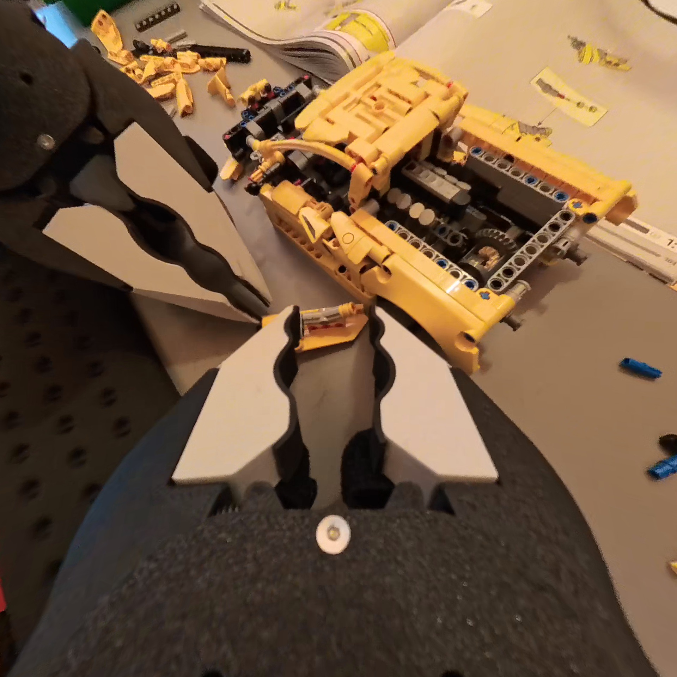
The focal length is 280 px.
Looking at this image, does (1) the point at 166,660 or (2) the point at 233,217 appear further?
(2) the point at 233,217

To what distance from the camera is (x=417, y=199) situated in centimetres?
15.7

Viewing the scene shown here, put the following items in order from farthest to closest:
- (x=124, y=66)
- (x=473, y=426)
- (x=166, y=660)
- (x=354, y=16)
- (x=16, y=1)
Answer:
(x=124, y=66), (x=354, y=16), (x=16, y=1), (x=473, y=426), (x=166, y=660)

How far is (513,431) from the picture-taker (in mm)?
72

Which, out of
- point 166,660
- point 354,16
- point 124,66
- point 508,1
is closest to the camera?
point 166,660

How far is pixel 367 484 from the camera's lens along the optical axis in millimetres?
146

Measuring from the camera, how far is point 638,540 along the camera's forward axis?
124 millimetres

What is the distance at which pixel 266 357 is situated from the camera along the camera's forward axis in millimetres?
98

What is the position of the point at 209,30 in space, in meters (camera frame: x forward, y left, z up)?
(0.308, 0.140, 0.334)

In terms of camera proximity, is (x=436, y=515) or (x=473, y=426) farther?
(x=473, y=426)

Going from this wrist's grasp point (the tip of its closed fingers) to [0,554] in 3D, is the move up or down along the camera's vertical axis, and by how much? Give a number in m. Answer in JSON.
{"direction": "down", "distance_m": 0.116}

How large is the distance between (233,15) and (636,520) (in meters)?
0.521

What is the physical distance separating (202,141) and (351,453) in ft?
0.940

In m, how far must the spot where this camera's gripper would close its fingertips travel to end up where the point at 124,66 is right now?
0.387

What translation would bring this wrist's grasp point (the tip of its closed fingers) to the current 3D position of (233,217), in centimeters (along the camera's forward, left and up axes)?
(6.6, 7.9, 7.8)

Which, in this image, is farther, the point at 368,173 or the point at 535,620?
the point at 368,173

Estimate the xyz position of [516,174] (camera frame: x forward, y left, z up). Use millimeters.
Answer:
(146, -91, 84)

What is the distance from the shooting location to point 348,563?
4.6cm

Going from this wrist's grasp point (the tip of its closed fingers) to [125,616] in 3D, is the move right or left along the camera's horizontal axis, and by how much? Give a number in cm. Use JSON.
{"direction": "left", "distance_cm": 3.0}

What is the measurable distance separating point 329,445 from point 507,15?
1.049ft

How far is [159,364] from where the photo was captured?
18.1 cm

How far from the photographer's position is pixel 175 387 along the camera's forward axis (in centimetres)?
17.9

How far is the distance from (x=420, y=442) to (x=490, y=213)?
0.155 m

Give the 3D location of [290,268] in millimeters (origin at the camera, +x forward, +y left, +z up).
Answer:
(196, 34, 49)

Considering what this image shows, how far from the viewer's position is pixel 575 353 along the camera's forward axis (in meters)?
0.152

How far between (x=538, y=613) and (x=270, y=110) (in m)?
0.277

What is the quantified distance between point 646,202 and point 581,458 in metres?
0.160
